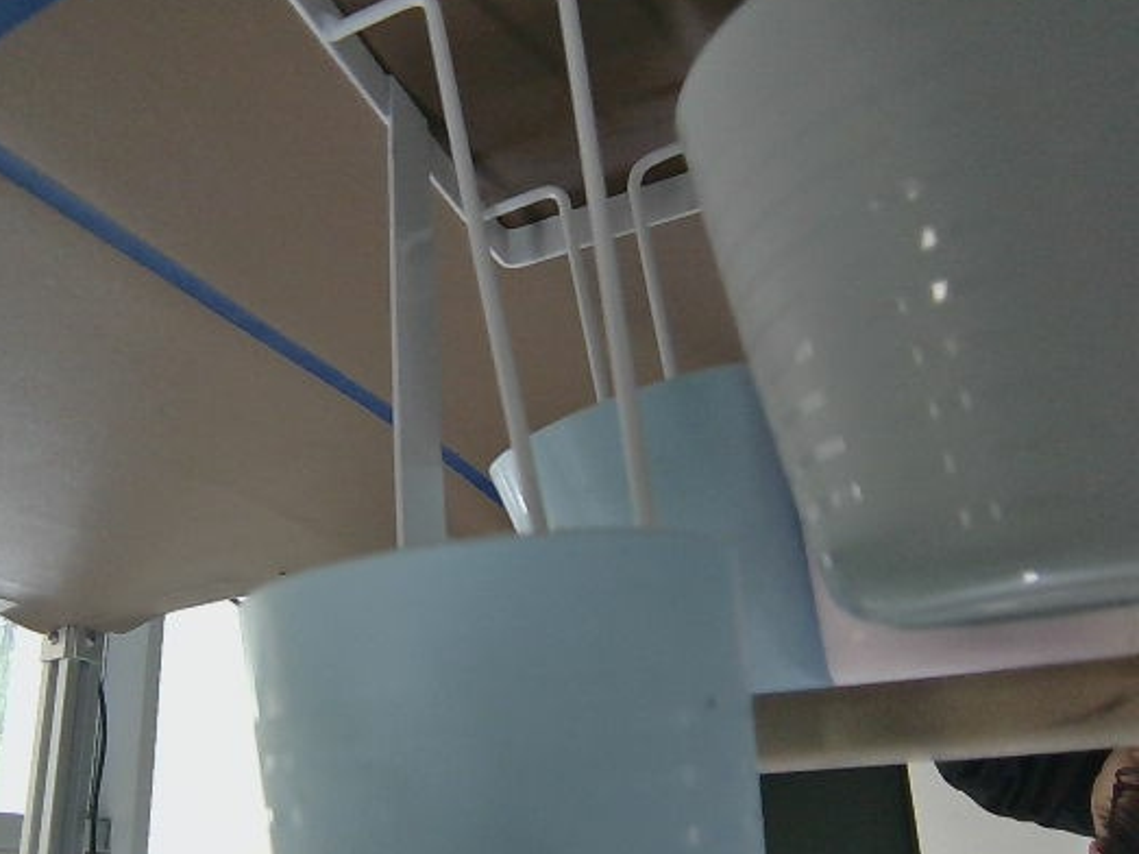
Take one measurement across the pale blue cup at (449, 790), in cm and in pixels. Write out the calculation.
Physical size ≈ 5.5 cm
Opposite edges: (270, 806), (754, 765)
Size in the image = sqrt((754 - 270)^2 + (806 - 765)^2) = 486 px
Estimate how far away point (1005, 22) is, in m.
0.117
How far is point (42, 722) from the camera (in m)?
0.702
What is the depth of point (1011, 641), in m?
0.164
